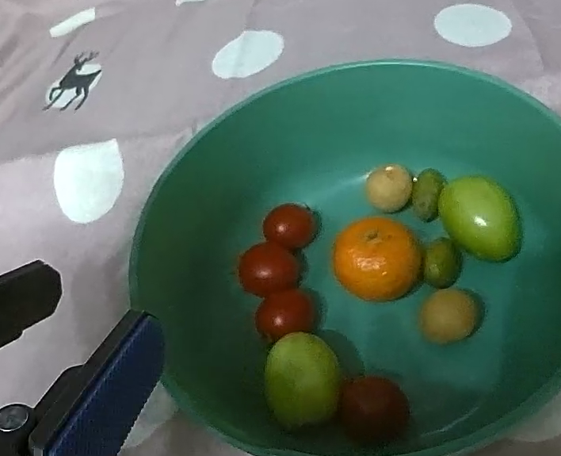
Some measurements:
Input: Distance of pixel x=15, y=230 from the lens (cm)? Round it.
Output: 36 centimetres
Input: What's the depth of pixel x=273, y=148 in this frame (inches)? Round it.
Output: 11 inches
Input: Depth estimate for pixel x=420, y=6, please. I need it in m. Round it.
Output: 0.40 metres
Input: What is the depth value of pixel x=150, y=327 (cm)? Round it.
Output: 11 centimetres
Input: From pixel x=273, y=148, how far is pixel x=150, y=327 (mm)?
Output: 181 millimetres
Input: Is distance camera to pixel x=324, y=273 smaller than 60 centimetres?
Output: yes
